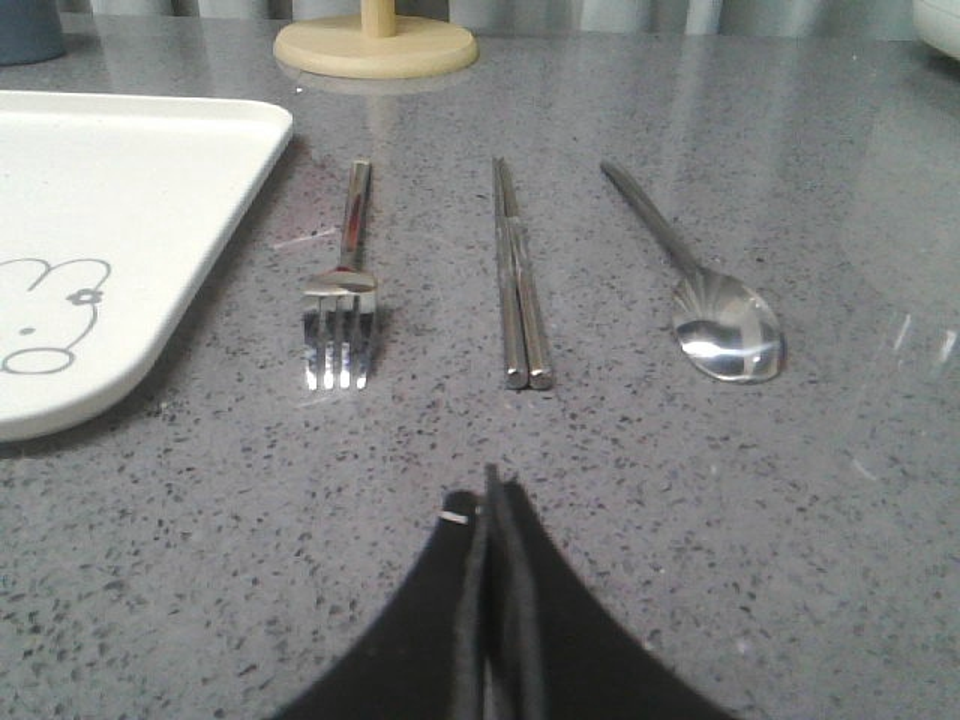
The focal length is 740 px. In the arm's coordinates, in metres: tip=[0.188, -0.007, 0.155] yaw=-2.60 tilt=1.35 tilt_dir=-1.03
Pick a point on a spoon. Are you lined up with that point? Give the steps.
Spoon: pixel (728, 333)
Going straight down, the gripper lands at: (499, 716)
Gap right in the picture: about 0.082 m
Gap up in the picture: about 0.134 m
Picture right, in the arm's axes = (cos(yaw), sin(yaw)) = (cos(-2.60), sin(-2.60)) = (-0.857, -0.516)
Picture up, in the arm's axes = (-sin(yaw), cos(yaw)) = (0.516, -0.857)
Move = gap right * picture right + gap up * picture up = 0.082 * (-0.857, -0.516) + 0.134 * (0.516, -0.857) = (-0.001, -0.157) m
Target = tip + move = (0.188, -0.007) + (-0.001, -0.157) = (0.187, -0.164) m
Length of the move = sqrt((-0.001)^2 + (-0.157)^2) = 0.157 m
Lined up (within 0.02 m)? 0.157 >= 0.02, so no
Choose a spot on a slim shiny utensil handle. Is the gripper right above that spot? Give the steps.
Slim shiny utensil handle: pixel (621, 179)
Going straight down, the gripper lands at: (499, 716)
Gap right in the picture: about 0.067 m
Gap up in the picture: about 0.262 m
Picture right, in the arm's axes = (cos(yaw), sin(yaw)) = (cos(-2.60), sin(-2.60)) = (-0.857, -0.516)
Picture up, in the arm's axes = (-sin(yaw), cos(yaw)) = (0.516, -0.857)
Move = gap right * picture right + gap up * picture up = 0.067 * (-0.857, -0.516) + 0.262 * (0.516, -0.857) = (0.078, -0.259) m
Target = tip + move = (0.188, -0.007) + (0.078, -0.259) = (0.266, -0.266) m
Length of the move = sqrt(0.078^2 + (-0.259)^2) = 0.270 m
Lined up (within 0.02 m)? 0.270 >= 0.02, so no
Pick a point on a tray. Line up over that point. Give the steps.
Tray: pixel (128, 191)
Going straight down, the gripper lands at: (499, 716)
Gap right in the picture: about -0.159 m
Gap up in the picture: about 0.234 m
Picture right, in the arm's axes = (cos(yaw), sin(yaw)) = (cos(-2.60), sin(-2.60)) = (-0.857, -0.516)
Picture up, in the arm's axes = (-sin(yaw), cos(yaw)) = (0.516, -0.857)
Move = gap right * picture right + gap up * picture up = -0.159 * (-0.857, -0.516) + 0.234 * (0.516, -0.857) = (0.257, -0.118) m
Target = tip + move = (0.188, -0.007) + (0.257, -0.118) = (0.445, -0.125) m
Length of the move = sqrt(0.257^2 + (-0.118)^2) = 0.283 m
Lined up to begin with (within 0.02 m)? 0.283 >= 0.02, so no
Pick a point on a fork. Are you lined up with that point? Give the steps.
Fork: pixel (341, 293)
Going straight down, the gripper lands at: (499, 716)
Gap right in the picture: about -0.046 m
Gap up in the picture: about 0.121 m
Picture right, in the arm's axes = (cos(yaw), sin(yaw)) = (cos(-2.60), sin(-2.60)) = (-0.857, -0.516)
Picture up, in the arm's axes = (-sin(yaw), cos(yaw)) = (0.516, -0.857)
Move = gap right * picture right + gap up * picture up = -0.046 * (-0.857, -0.516) + 0.121 * (0.516, -0.857) = (0.102, -0.080) m
Target = tip + move = (0.188, -0.007) + (0.102, -0.080) = (0.290, -0.087) m
Length of the move = sqrt(0.102^2 + (-0.080)^2) = 0.130 m
Lined up (within 0.02 m)? 0.130 >= 0.02, so no
